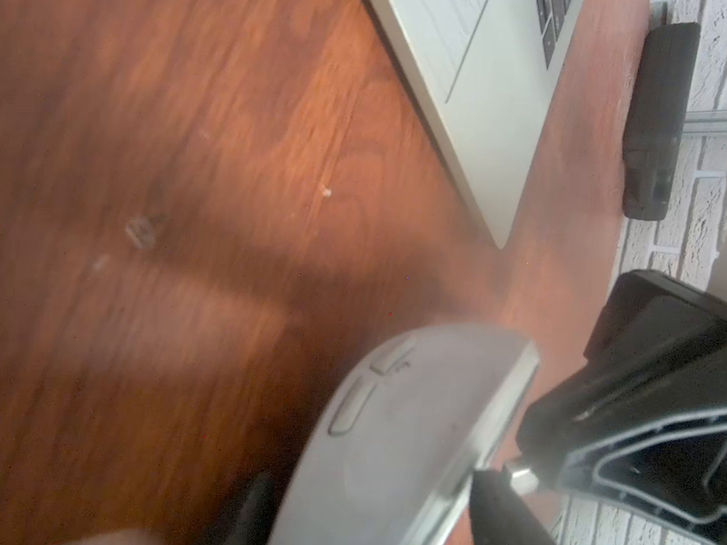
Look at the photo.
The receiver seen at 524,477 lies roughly 49 mm from the fingertips.
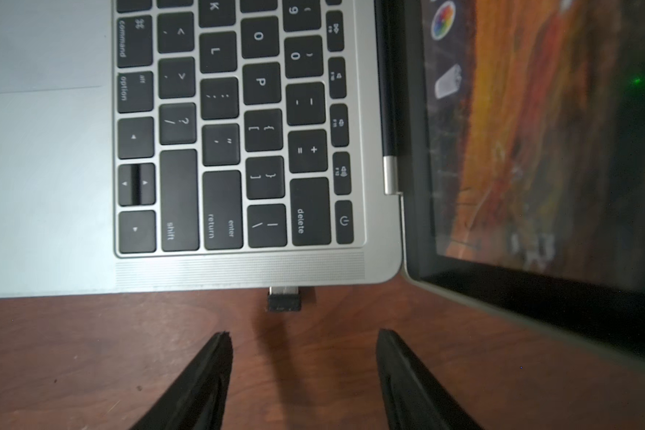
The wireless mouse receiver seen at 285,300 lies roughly 21 mm from the fingertips.
